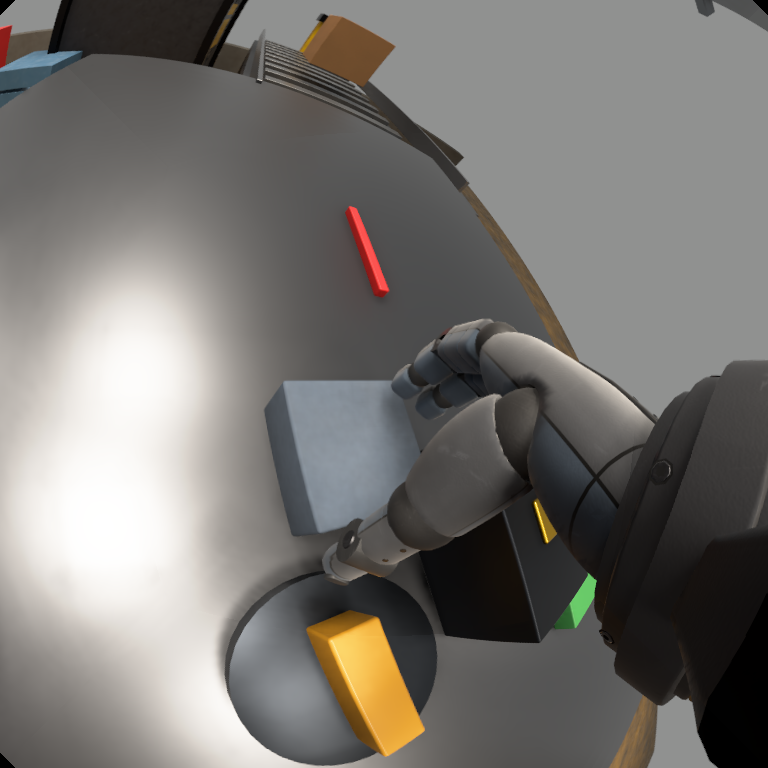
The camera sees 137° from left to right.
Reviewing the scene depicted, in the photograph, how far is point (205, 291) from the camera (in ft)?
0.651

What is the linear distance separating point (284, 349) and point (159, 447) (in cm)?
11.0

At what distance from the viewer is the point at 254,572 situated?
141 mm

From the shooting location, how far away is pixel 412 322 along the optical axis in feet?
1.067

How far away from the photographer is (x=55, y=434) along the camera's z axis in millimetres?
103

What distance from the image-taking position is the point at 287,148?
0.363 metres

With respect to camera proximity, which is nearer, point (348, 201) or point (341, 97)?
point (348, 201)

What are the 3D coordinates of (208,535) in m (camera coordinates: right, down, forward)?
(-0.091, 0.079, 0.136)

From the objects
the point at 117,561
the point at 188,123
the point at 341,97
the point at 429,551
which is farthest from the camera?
the point at 341,97

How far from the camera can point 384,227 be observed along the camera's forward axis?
39.5 cm

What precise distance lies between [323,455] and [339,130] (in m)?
0.679

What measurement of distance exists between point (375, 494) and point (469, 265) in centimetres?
45.9

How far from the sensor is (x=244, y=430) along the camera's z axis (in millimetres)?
176

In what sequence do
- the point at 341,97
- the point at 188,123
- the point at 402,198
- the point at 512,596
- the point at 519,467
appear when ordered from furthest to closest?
the point at 341,97
the point at 402,198
the point at 188,123
the point at 512,596
the point at 519,467

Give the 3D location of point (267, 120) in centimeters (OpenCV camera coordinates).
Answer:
(-19.3, -43.6, 38.0)

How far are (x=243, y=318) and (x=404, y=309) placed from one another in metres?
0.172

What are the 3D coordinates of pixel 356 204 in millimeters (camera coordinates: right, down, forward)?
(-37, -241, 384)

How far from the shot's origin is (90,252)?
0.148m

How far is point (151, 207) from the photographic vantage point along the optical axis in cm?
19.4

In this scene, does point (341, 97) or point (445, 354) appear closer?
point (445, 354)

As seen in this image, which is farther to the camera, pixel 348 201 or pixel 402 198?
pixel 402 198

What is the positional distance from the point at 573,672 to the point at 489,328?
1.421ft

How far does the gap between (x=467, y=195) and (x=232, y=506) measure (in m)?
5.801
